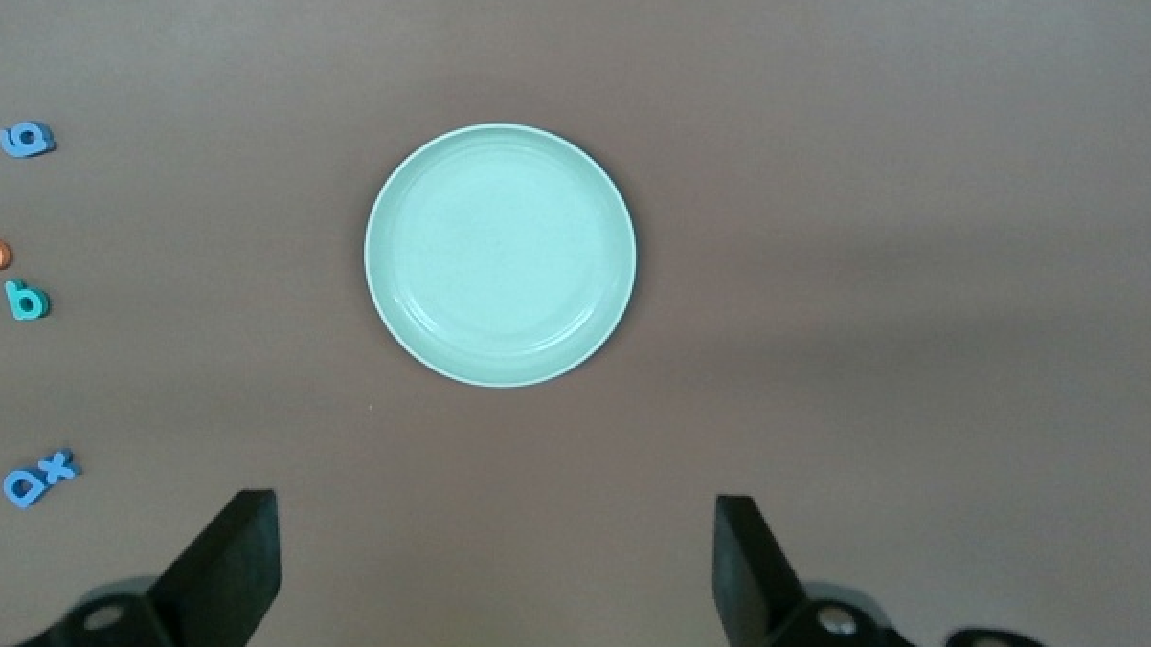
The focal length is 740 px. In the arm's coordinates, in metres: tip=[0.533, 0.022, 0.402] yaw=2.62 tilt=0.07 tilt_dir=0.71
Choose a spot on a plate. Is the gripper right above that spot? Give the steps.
Plate: at (498, 238)
Where the gripper would land: (544, 226)
Gap right in the image ≈ -0.035 m
Gap up in the image ≈ -0.009 m
Image right, in the arm's axes = (cos(yaw), sin(yaw)) = (cos(2.62), sin(2.62)) = (-0.867, 0.498)
Image up, in the arm's axes = (-sin(yaw), cos(yaw)) = (-0.498, -0.867)
Move = gap right × image right + gap up × image up = -0.035 × (-0.867, 0.498) + (-0.009) × (-0.498, -0.867) = (0.035, -0.010) m
Target = tip + move = (0.533, 0.022) + (0.035, -0.010) = (0.568, 0.012) m
Length of the move = √(0.035² + (-0.010)²) = 0.036 m
Lined up (within 0.02 m)? 0.036 ≥ 0.02, so no
